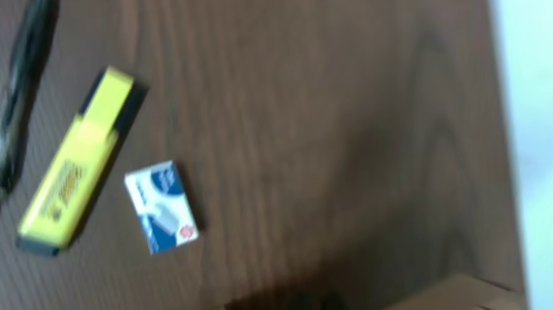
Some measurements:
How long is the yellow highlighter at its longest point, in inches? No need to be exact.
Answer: 5 in, roughly.
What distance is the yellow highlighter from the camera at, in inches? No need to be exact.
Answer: It's roughly 8 in from the lens.
